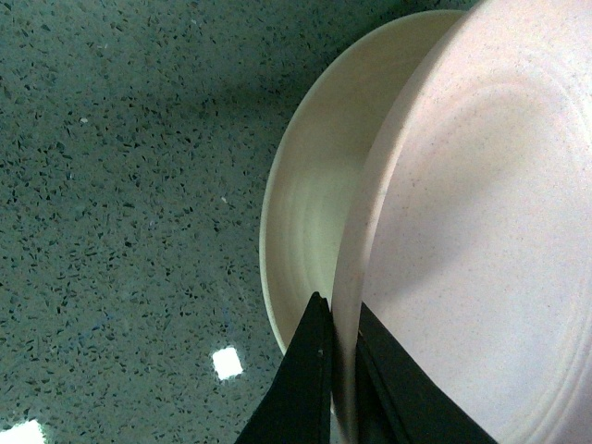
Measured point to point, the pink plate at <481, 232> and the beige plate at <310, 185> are 75 mm apart.
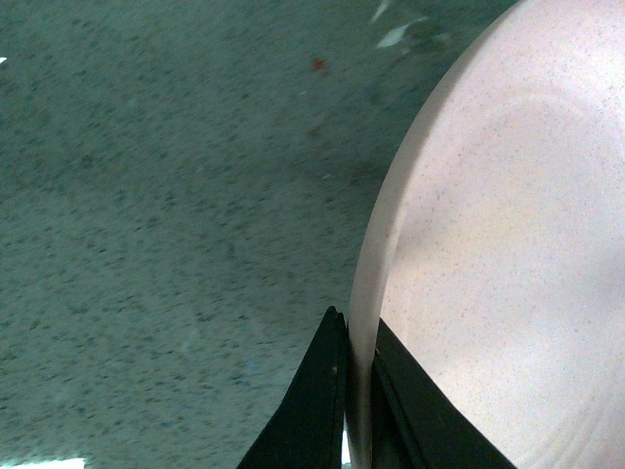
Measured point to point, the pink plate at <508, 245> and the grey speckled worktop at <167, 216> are 160 mm apart.
